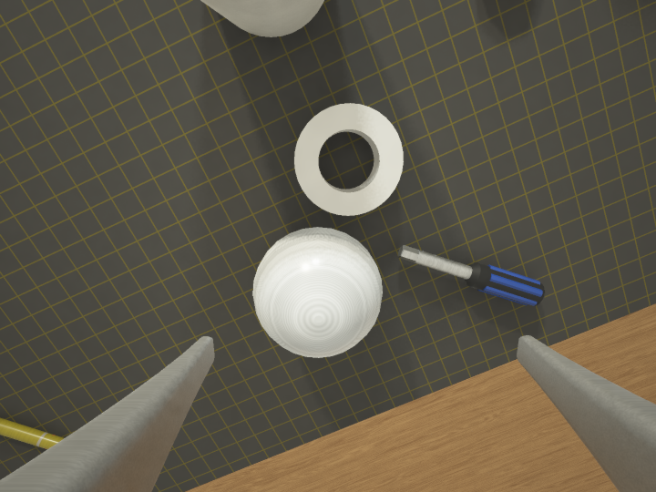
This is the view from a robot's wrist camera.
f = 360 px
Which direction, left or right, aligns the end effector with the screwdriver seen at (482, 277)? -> Right
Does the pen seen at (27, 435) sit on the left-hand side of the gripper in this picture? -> Yes
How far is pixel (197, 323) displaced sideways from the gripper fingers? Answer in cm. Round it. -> Left: 9 centimetres
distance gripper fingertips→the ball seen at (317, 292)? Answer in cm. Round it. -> 6 centimetres
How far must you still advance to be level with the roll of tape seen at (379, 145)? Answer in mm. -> 103 millimetres
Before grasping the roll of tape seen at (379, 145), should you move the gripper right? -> Yes
